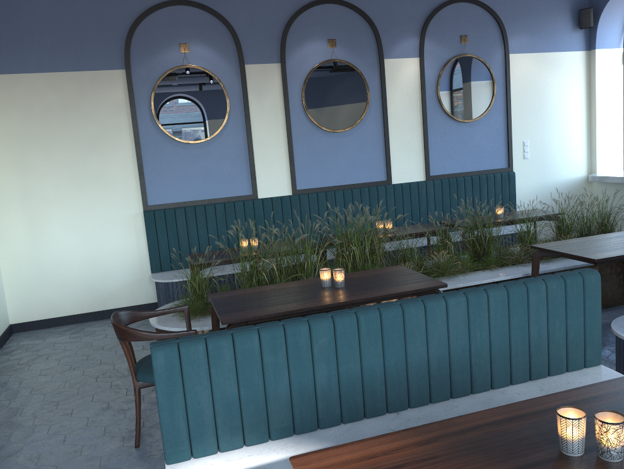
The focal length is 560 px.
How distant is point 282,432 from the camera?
242 cm

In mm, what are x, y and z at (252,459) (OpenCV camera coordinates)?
(-245, 915, 2289)

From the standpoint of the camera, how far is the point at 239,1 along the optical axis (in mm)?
6255

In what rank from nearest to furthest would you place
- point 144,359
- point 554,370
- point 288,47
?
point 554,370 → point 144,359 → point 288,47

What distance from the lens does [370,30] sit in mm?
6729

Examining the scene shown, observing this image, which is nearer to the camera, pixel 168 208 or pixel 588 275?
pixel 588 275

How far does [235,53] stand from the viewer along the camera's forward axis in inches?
248

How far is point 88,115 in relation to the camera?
5.95 metres

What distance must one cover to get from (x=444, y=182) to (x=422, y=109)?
0.96 meters

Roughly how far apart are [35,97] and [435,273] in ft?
14.5

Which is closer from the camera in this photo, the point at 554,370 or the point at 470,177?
the point at 554,370

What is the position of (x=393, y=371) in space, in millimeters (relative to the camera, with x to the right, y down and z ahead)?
(369, 621, 2536)

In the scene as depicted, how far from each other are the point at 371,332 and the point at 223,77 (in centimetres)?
459

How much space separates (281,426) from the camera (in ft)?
7.91

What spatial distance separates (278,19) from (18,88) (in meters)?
2.87

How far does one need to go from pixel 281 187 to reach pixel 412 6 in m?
2.76

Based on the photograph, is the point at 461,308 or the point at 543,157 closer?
the point at 461,308

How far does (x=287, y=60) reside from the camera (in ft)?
21.3

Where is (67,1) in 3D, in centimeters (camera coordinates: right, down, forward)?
(-252, -240, 576)

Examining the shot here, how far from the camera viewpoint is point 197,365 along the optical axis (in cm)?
227

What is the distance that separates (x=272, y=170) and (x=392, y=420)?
14.6 feet

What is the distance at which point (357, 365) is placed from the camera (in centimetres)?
248

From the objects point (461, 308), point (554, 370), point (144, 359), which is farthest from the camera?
point (144, 359)
